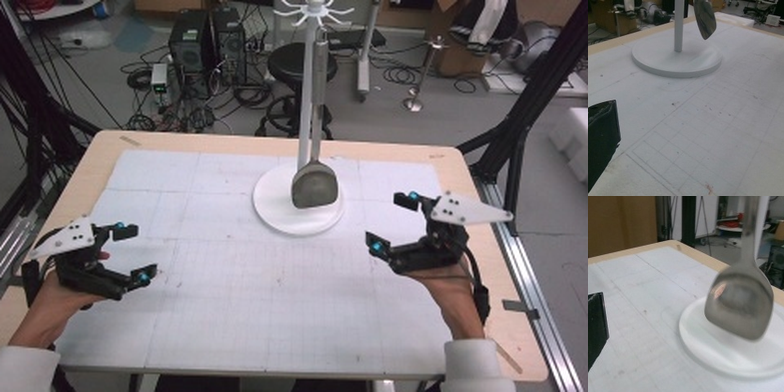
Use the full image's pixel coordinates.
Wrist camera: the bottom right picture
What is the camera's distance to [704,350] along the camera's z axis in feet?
1.051

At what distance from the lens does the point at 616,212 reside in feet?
5.807

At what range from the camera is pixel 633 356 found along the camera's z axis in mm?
320

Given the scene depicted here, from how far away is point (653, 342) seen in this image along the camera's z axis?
34.6cm

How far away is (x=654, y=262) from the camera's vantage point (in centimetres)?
62.2

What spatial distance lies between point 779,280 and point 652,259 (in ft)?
4.441

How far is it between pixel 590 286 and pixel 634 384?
1.015ft

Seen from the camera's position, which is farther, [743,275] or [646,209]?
[646,209]

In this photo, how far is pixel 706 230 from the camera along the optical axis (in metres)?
2.707

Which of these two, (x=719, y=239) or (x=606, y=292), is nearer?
(x=606, y=292)

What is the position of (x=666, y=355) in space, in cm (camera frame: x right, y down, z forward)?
(-3.1, 9.8, 32.3)

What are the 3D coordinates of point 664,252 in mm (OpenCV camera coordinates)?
(-74, -141, 692)

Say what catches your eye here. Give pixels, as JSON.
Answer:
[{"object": "spatula blade", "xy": [738, 303]}]

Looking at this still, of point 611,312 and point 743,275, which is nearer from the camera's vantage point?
point 743,275

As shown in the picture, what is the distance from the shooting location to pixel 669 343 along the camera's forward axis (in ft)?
1.132

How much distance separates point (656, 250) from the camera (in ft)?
2.299

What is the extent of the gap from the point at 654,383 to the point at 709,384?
7.7 centimetres

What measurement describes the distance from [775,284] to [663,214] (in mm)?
1383
